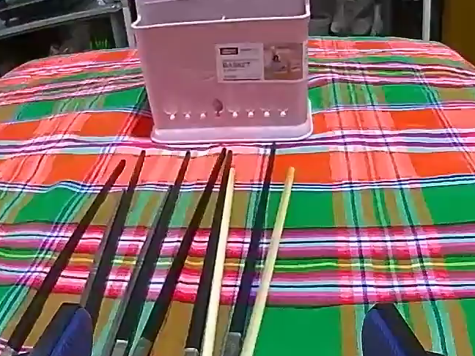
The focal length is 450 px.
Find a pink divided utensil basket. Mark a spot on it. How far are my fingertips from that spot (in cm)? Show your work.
Where the fingertips would meet: pixel (227, 319), depth: about 12.9 cm
Pink divided utensil basket: pixel (220, 39), depth: about 35.1 cm
Ahead = object depth - fingertip depth = 35.1 - 12.9 = 22.2 cm
Right of the fingertips: about -0.4 cm
Down from the fingertips: about -16.3 cm
Straight-line distance = sqrt(ahead^2 + right^2 + down^2) = sqrt(22.2^2 + (-0.4)^2 + (-16.3)^2) = 27.5 cm
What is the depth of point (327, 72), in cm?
48.7
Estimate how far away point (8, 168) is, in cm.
39.2
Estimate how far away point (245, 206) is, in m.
0.315
